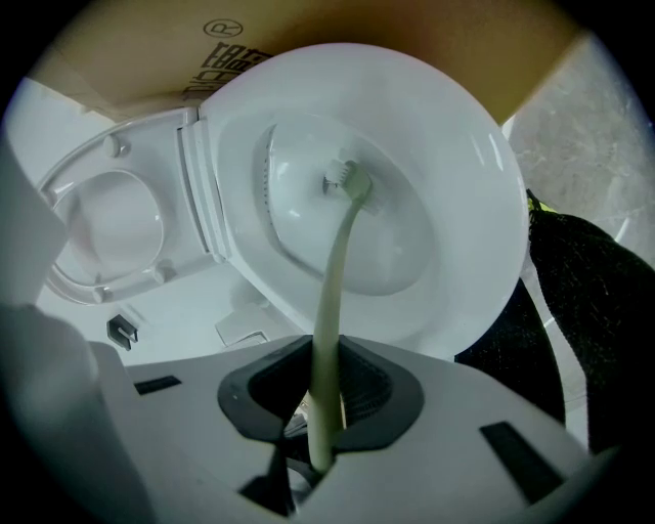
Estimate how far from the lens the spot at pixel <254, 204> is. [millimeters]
It's roughly 339 millimeters from the lens.
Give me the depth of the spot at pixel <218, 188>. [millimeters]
264 millimeters or so.
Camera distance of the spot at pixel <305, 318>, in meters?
It's 0.232 meters away.
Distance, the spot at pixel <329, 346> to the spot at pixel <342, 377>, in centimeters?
Somewhere around 2.3 centimeters.
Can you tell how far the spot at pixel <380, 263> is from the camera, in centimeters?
It's 28.7 centimeters away.
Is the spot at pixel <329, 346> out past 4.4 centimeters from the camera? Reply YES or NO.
YES
